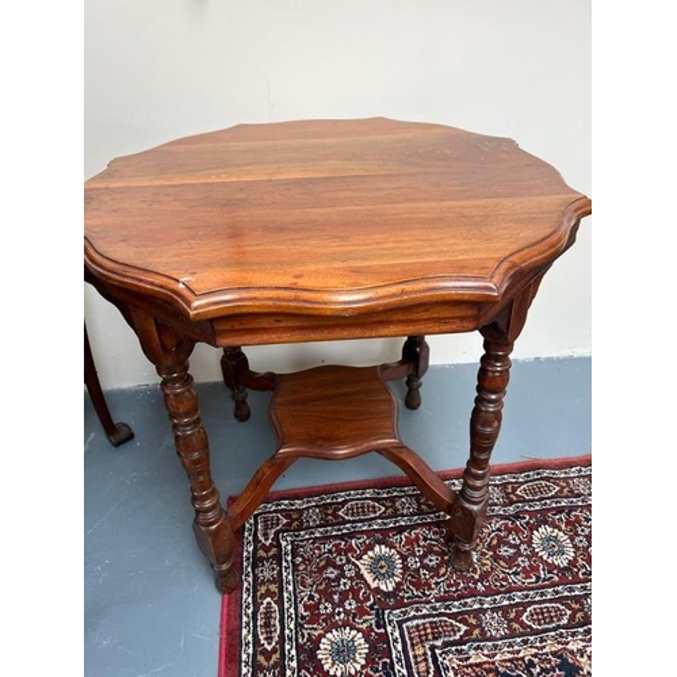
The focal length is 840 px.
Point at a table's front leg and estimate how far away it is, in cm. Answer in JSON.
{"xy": [488, 423], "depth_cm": 153.8}
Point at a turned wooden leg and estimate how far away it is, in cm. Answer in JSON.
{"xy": [190, 442], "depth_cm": 147.7}
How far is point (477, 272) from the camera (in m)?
1.214
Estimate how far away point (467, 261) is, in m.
1.236
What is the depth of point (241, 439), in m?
2.110
